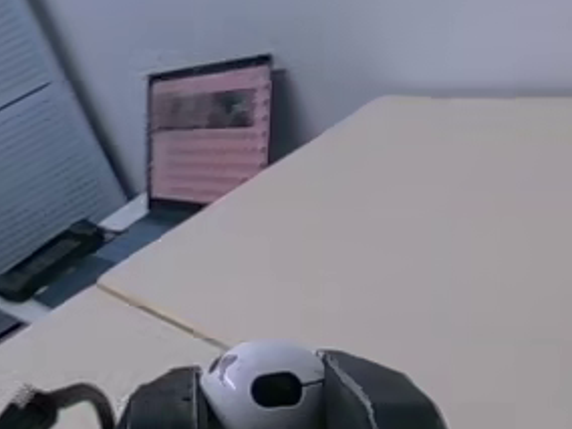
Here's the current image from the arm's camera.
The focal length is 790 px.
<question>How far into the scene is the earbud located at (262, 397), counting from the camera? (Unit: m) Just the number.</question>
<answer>0.097</answer>
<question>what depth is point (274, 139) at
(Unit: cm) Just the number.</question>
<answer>103.6</answer>
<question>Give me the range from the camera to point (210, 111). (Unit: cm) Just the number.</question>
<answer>102.2</answer>
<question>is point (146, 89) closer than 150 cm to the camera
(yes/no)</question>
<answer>yes</answer>
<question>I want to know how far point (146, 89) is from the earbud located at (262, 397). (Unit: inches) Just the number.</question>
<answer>42.5</answer>
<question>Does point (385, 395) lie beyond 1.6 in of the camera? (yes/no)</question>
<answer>yes</answer>
